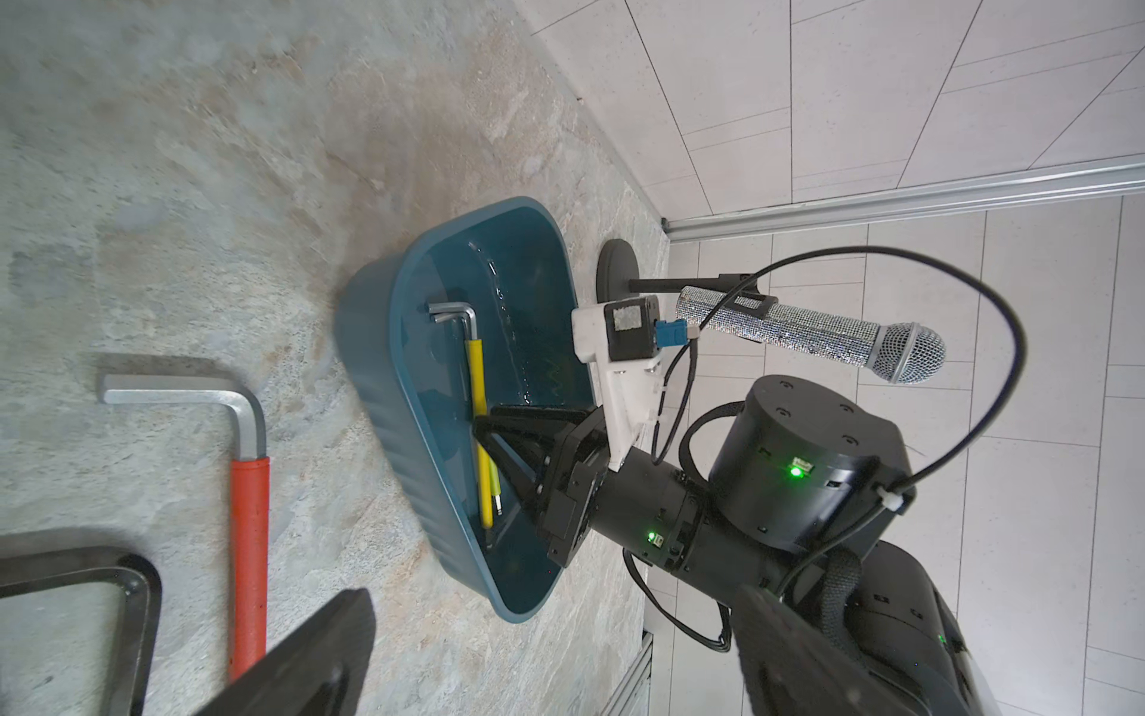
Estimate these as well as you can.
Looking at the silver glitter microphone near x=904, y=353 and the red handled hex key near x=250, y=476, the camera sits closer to the red handled hex key.
